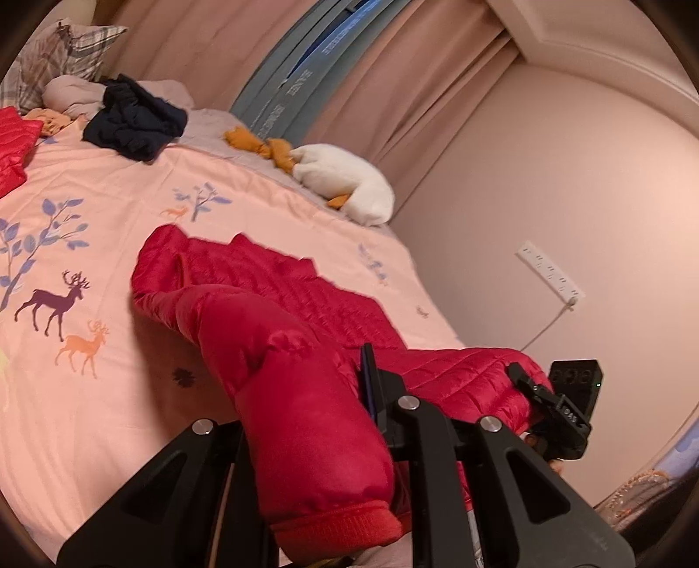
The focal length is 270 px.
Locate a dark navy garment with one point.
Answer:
[135, 122]

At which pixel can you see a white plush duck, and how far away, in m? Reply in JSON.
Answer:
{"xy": [344, 184], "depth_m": 0.974}

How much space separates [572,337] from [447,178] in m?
1.226

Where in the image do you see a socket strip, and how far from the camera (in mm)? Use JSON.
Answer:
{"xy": [550, 275], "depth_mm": 949}

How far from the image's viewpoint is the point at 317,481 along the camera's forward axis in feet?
0.167

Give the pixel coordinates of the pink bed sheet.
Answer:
(88, 393)

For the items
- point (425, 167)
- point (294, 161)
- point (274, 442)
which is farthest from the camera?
point (425, 167)

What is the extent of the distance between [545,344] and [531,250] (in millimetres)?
449

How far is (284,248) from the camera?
63.9 centimetres

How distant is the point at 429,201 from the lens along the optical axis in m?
1.660

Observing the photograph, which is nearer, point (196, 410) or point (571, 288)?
point (196, 410)

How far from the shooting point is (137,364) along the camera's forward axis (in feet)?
0.689

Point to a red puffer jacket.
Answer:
[279, 279]

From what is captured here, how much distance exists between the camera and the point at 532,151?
1.104 metres

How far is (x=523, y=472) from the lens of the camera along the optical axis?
4.8cm

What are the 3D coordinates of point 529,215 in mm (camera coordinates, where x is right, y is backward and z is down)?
(915, -1086, -345)

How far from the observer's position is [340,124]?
1354mm

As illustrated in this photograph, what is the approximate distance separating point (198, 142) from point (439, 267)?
133.1 centimetres

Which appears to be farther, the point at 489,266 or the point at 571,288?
the point at 489,266

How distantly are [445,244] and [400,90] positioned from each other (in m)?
0.976

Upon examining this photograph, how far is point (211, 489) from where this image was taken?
2.06 inches

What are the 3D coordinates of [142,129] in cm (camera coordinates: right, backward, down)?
(-51.9, -44.9, -39.4)
